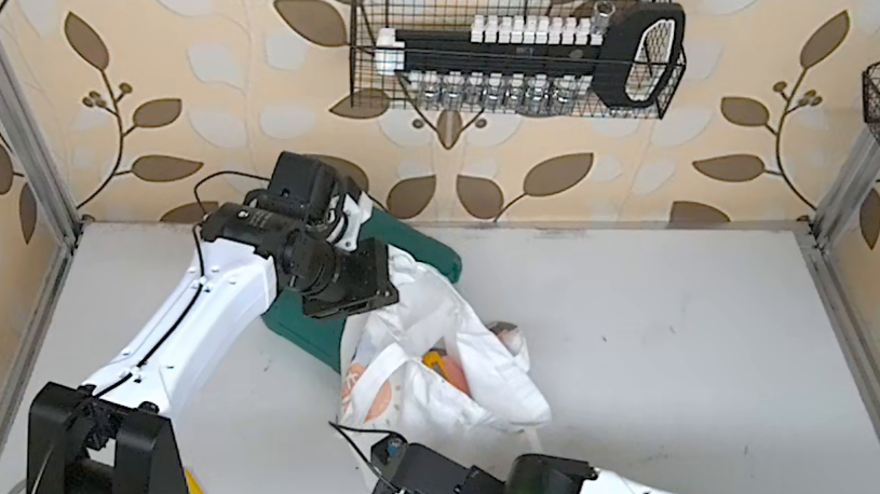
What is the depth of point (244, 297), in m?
0.619
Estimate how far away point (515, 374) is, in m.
0.921
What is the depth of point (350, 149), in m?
1.151
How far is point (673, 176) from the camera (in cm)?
119.0
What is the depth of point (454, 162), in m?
1.177
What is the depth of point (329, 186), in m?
0.751
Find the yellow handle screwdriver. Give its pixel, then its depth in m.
(195, 490), 0.940 m
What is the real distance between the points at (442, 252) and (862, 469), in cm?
60.0
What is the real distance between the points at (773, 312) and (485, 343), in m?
0.505
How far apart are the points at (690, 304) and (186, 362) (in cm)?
81.7
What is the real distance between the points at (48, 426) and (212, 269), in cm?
17.0
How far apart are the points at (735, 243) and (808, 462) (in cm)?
37.7
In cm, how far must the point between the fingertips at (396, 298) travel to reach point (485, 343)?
11.3
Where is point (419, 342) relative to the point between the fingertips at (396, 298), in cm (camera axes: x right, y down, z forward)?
2.9, 5.5, 12.0
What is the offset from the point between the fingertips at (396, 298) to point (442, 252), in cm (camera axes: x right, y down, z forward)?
6.5, -6.8, 24.6
